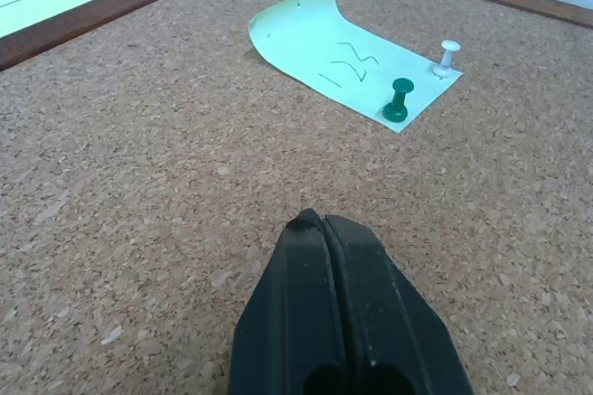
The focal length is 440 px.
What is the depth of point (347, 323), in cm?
6.5
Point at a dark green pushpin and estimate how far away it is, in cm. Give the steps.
Pixel: (398, 100)
Opposite edges: (393, 121), (402, 78)
Span in pixels = sqrt((402 - 393)^2 + (121 - 78)^2) = 44 px
Real span ≈ 1.4 cm
Distance = focal length * real span / span in pixels = 440 * 1.4 / 44 = 14.0 cm
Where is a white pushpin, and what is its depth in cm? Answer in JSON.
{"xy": [446, 57], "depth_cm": 16.5}
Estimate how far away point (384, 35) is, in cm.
19.2
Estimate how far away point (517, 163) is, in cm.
13.7
